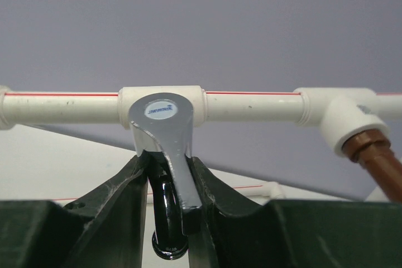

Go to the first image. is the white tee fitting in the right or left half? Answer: right
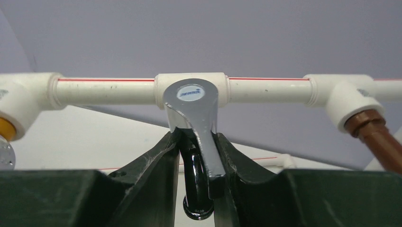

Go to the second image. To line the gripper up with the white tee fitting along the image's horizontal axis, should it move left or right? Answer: right
